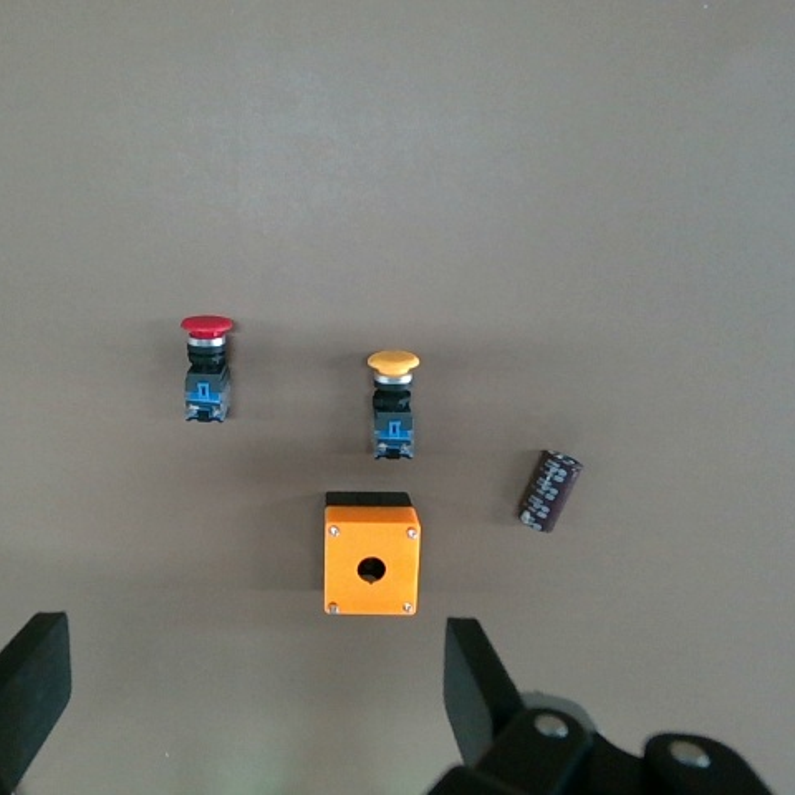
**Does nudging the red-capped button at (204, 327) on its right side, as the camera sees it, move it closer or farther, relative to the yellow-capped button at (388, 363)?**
farther

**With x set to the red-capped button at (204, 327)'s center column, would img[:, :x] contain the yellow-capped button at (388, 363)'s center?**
no

